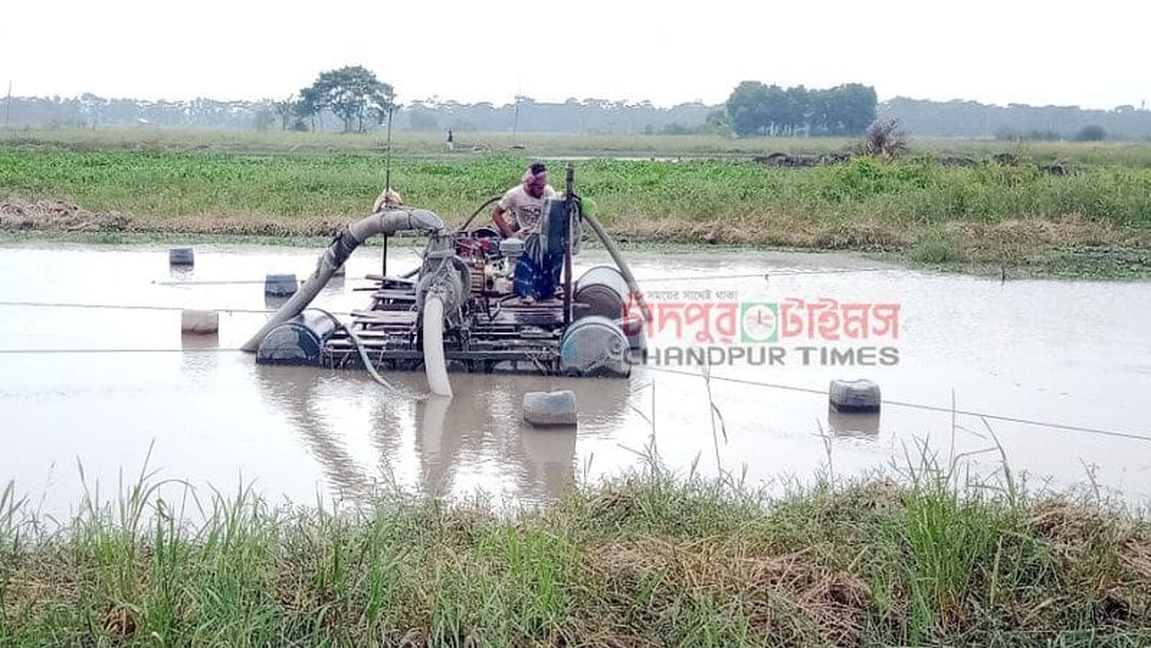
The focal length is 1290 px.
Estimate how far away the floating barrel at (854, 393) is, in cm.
783.6
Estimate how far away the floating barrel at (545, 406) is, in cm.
736.3
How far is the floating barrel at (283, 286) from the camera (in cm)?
1203.9
